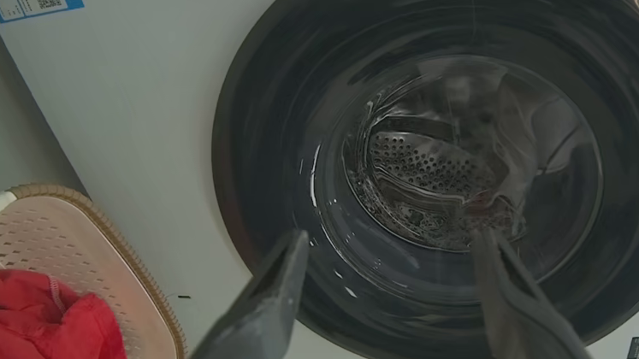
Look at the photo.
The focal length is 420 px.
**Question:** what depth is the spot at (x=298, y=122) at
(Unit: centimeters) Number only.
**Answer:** 42.0

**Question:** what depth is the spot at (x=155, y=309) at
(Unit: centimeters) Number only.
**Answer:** 46.7

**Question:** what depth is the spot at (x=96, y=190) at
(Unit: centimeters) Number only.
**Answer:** 52.7

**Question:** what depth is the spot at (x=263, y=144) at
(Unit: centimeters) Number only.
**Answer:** 42.7

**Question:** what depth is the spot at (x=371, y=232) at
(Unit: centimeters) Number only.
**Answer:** 50.9

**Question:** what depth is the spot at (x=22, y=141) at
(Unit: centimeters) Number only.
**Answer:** 53.4

